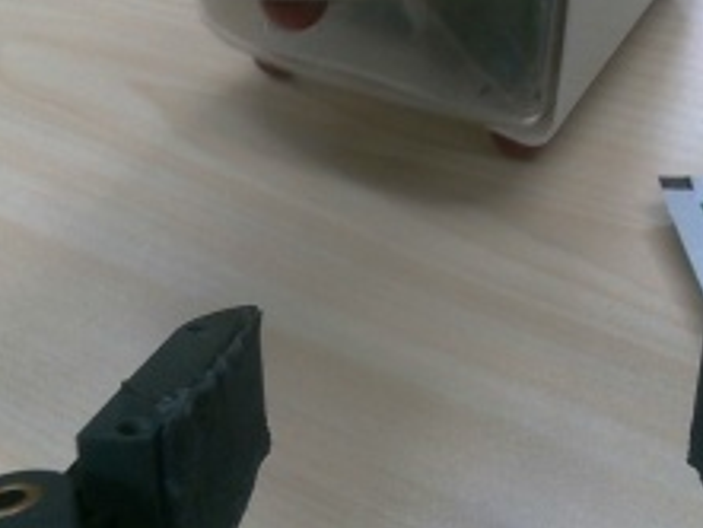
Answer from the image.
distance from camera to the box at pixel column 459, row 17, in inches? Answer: ~6.7 in
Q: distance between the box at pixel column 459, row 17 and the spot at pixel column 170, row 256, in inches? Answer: ~4.0 in
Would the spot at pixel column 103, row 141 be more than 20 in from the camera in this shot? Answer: No
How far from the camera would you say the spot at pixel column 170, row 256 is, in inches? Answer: ~7.8 in
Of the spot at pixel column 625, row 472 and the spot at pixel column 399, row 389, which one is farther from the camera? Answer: The spot at pixel column 399, row 389
